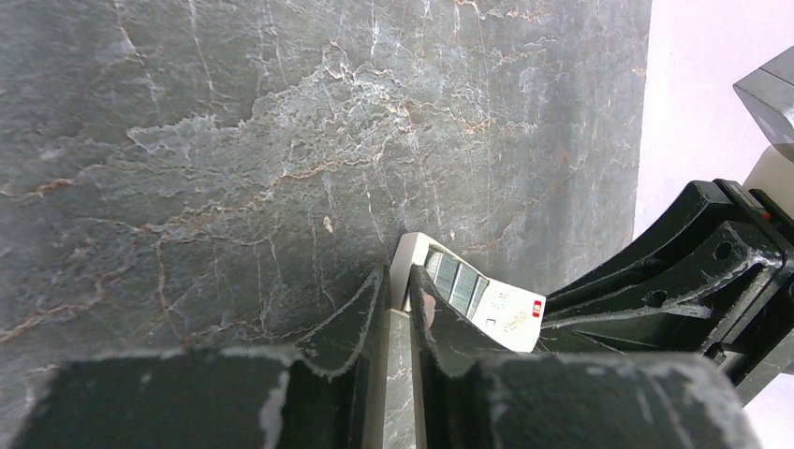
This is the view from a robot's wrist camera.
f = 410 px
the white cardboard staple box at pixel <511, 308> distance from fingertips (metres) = 0.07
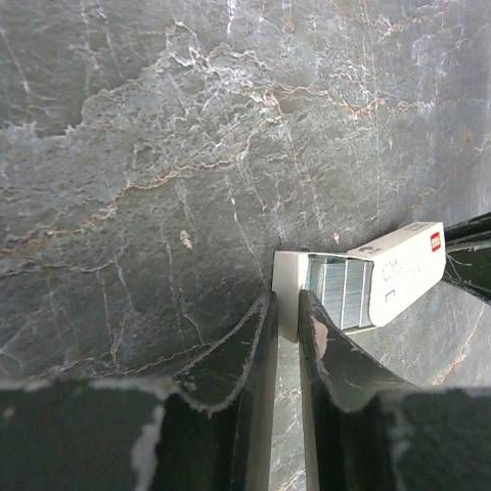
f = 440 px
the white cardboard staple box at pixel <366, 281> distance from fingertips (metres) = 0.04
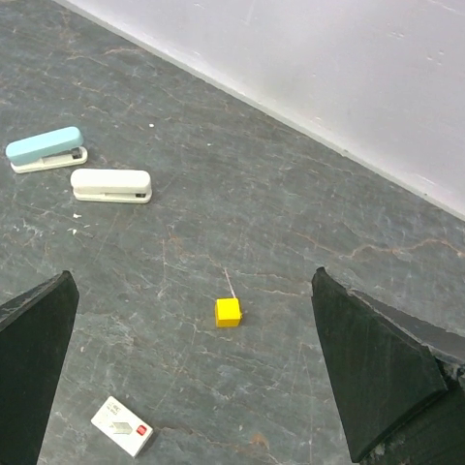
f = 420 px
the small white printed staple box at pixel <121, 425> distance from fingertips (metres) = 0.32
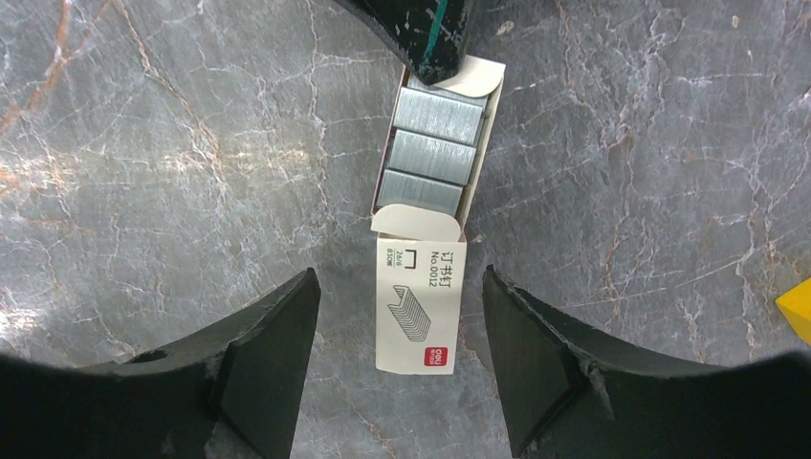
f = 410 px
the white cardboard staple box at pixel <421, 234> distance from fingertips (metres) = 0.02
